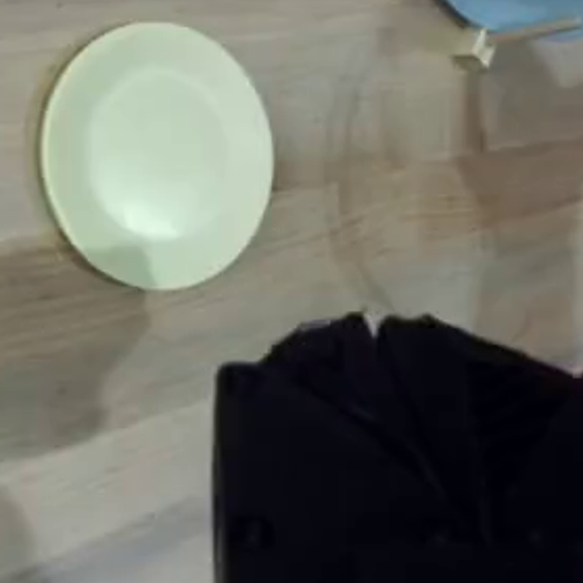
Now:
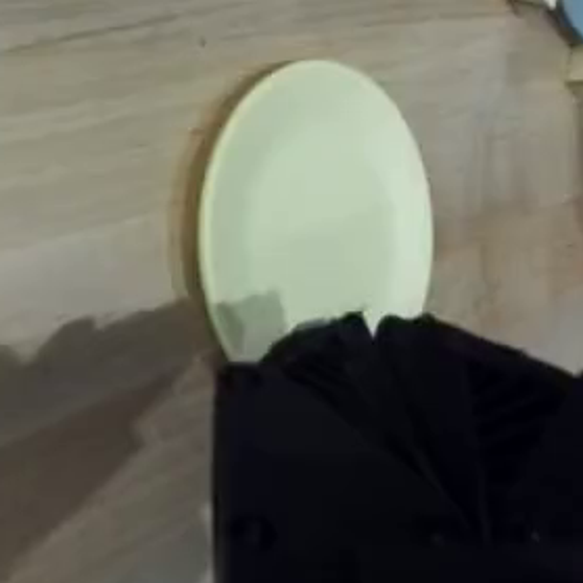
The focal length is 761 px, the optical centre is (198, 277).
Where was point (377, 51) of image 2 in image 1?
[231, 19]
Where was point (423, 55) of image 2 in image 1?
[281, 24]
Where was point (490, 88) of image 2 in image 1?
[357, 56]
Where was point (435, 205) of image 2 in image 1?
[289, 148]
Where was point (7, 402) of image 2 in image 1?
out of view
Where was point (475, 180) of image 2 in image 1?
[335, 131]
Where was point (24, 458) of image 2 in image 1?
out of view
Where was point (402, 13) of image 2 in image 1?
out of view
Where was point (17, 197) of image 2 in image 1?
out of view
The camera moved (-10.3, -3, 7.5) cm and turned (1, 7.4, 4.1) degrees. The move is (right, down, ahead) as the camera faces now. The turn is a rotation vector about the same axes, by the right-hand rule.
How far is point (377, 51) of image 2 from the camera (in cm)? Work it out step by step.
Same point in image 1: (231, 19)
Lens distortion: small
With the camera's turn undone = (231, 19) rotated by (-1, -7.4, -4.1) degrees = (115, 34)
Shift in x = 115 - 377 = -262 px
Pixels from centre = 115 - 198 = -83 px
Depth = (focal length * move right - pixels from centre * move ahead) / shift = (761 * (-10.3) - (-83) * 7.5) / (-262) = (-7838.3 - (-622.5)) / (-262) = -7215.8 / (-262) = 27.5 cm
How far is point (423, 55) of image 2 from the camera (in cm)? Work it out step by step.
Same point in image 1: (281, 24)
Lens distortion: small
With the camera's turn undone = (281, 24) rotated by (-1, -7.4, -4.1) degrees = (165, 38)
Shift in x = 165 - 423 = -258 px
Pixels from centre = 165 - 198 = -33 px
Depth = (focal length * move right - pixels from centre * move ahead) / shift = (761 * (-10.3) - (-33) * 7.5) / (-258) = (-7838.3 - (-247.5)) / (-258) = -7590.8 / (-258) = 29.4 cm
